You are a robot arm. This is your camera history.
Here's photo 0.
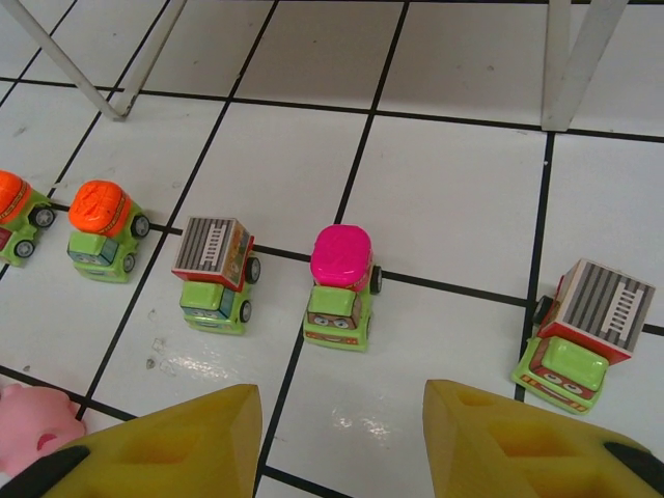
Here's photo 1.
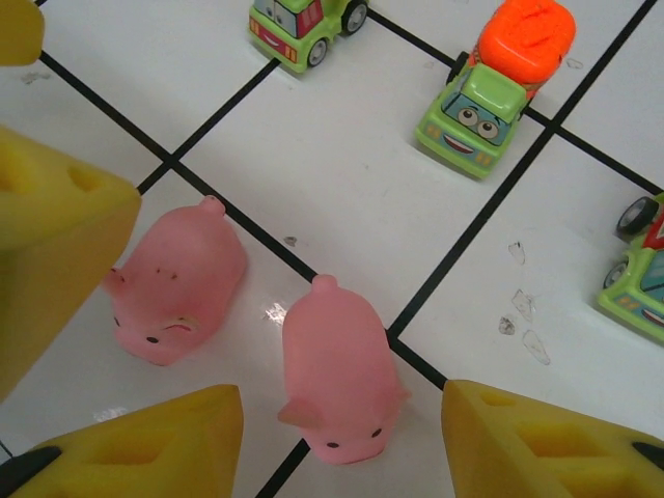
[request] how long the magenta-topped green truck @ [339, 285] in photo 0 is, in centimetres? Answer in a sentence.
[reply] The maximum extent of the magenta-topped green truck @ [339, 285] in photo 0 is roughly 5.6 centimeters.
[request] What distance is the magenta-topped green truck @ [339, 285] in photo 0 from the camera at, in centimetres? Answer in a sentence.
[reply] The magenta-topped green truck @ [339, 285] in photo 0 sits 17.5 centimeters from the camera.
